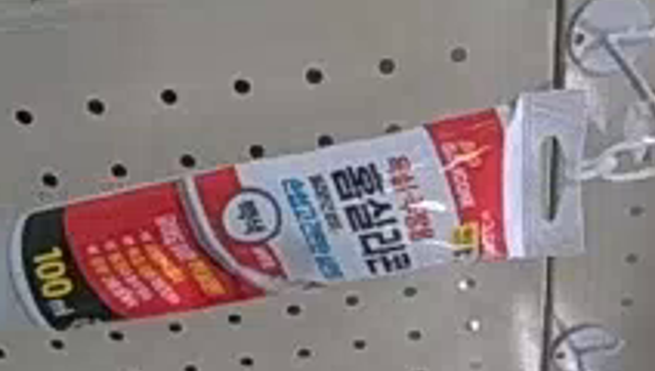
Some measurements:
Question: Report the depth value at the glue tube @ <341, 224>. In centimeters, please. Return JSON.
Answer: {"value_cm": 18.2}

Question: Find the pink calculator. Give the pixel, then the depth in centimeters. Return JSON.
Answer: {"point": null, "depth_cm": null}

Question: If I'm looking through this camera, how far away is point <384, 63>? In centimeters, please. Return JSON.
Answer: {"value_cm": 26.7}

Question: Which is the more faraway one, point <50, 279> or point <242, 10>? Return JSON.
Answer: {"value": "point <242, 10>"}

